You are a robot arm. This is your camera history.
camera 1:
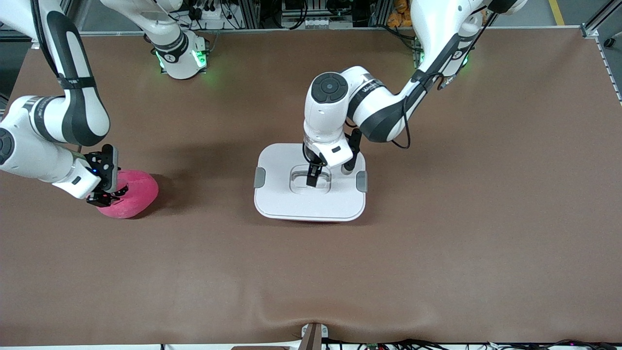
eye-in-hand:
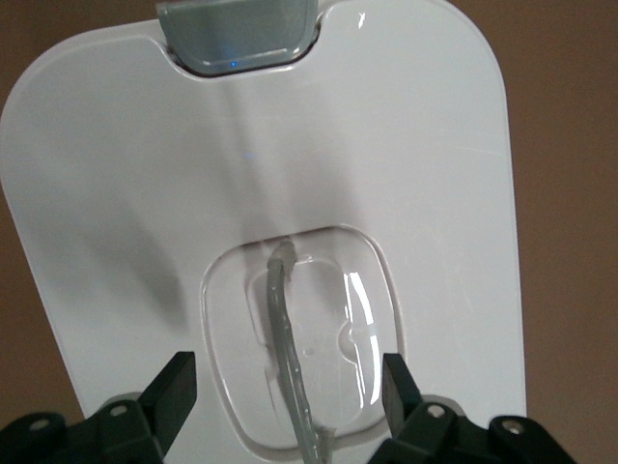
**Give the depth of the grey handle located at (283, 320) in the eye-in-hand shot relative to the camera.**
18.4cm

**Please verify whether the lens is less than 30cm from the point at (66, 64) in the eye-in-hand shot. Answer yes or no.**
yes

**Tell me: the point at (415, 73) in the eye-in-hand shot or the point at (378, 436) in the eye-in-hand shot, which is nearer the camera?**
the point at (415, 73) in the eye-in-hand shot

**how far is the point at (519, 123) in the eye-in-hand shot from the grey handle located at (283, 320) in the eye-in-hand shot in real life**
16.6cm

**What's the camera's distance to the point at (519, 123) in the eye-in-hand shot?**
20.5cm

